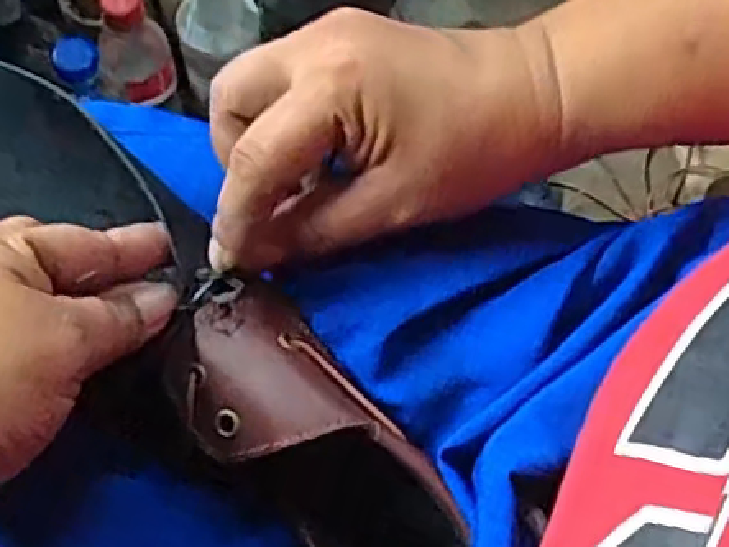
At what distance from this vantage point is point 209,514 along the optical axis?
32.4 cm

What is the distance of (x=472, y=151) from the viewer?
0.997 ft

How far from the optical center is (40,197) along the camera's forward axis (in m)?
0.353

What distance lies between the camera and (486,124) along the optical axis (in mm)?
301

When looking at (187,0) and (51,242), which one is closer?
(51,242)

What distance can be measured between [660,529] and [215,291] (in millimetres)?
169

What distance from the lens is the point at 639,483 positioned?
22.3cm

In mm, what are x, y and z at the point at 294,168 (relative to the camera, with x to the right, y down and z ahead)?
(-22, -33, 298)

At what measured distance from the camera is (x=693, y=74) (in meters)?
0.301

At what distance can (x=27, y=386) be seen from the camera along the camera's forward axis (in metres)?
0.246

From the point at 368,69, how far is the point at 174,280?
0.098 metres

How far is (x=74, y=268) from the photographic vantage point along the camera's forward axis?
0.286 meters

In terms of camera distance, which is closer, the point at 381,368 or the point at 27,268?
the point at 27,268

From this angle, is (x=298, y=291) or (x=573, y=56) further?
(x=298, y=291)

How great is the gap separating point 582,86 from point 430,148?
0.052 m

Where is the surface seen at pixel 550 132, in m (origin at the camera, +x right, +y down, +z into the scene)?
(0.060, -0.045, 0.307)

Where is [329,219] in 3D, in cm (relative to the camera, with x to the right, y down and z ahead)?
(-1.2, -1.8, 31.3)

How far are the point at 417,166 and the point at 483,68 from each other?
0.039m

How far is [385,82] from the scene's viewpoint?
11.45 inches

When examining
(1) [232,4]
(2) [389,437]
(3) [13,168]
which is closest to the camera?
(2) [389,437]

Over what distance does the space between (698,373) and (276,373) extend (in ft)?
0.457

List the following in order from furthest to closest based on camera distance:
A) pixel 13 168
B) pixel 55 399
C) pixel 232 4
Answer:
1. pixel 232 4
2. pixel 13 168
3. pixel 55 399

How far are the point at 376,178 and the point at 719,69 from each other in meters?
0.111
